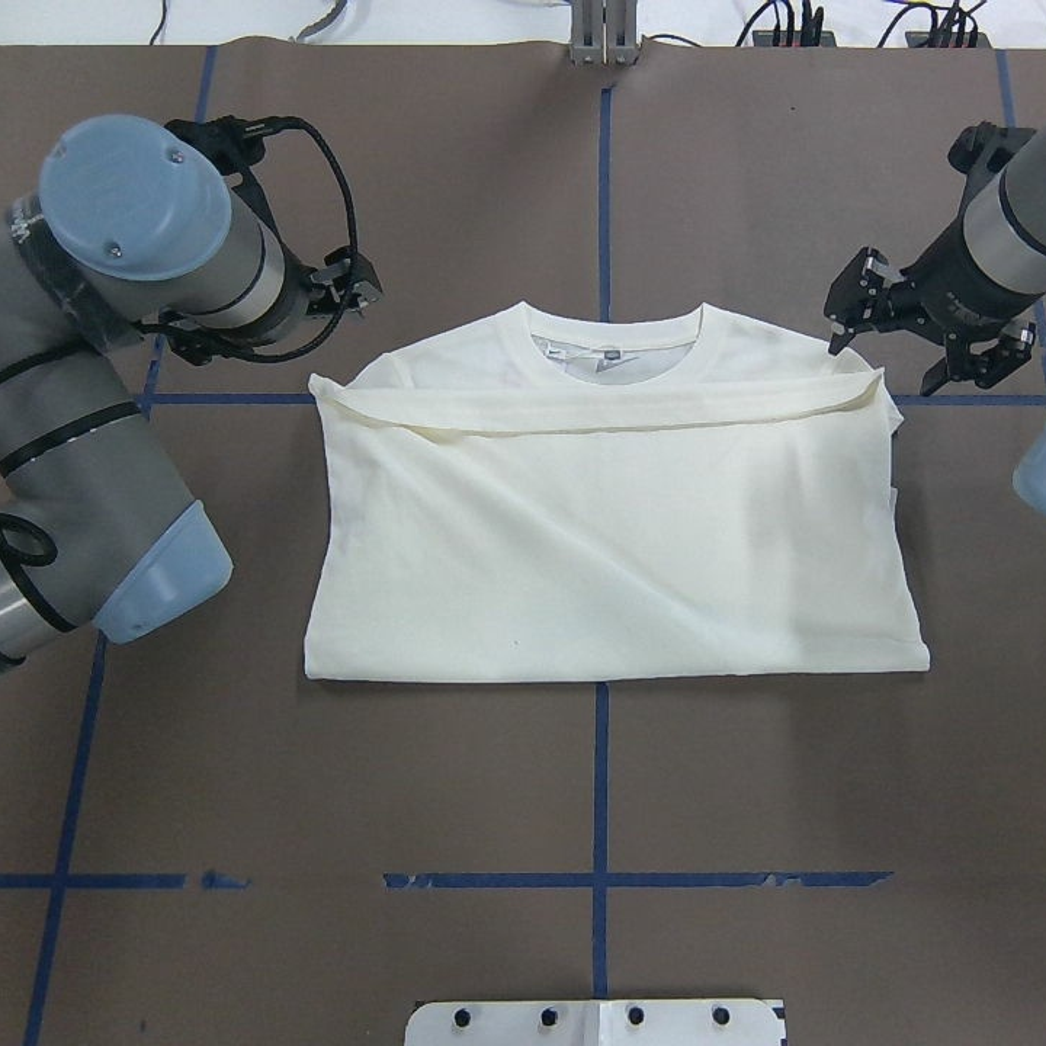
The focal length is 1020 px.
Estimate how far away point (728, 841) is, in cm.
76.7
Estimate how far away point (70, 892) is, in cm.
74.8
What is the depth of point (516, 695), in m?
0.802
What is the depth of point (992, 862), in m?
0.764
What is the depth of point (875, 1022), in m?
0.725
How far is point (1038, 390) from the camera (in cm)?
90.3
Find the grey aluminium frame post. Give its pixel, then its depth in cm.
(603, 31), 98.9 cm
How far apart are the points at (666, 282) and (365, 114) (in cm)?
35.8
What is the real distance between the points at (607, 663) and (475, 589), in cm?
12.3
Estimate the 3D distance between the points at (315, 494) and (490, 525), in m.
0.158
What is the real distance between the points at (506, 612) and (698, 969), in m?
0.303
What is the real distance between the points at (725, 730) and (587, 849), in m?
0.139
